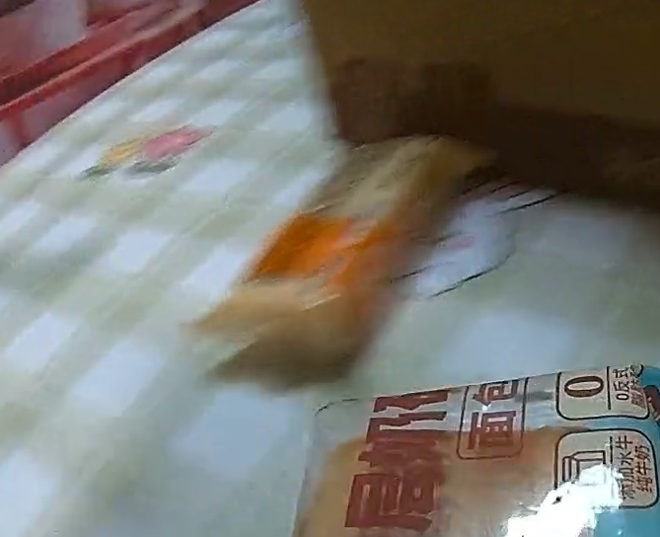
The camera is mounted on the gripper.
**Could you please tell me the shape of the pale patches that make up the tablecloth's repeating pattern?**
Roughly square

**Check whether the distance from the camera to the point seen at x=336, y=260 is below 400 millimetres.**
yes

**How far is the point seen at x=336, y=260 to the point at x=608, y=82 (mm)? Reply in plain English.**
It comes to 116 millimetres.

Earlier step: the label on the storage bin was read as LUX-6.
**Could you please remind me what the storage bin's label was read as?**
LUX-6

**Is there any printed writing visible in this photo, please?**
Yes, there is printed writing visible.

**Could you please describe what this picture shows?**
A blurry packet with an orange band and a packaged food item with Chinese writing are on a checked tablecloth, near a brown box-like object and something red in the corner.

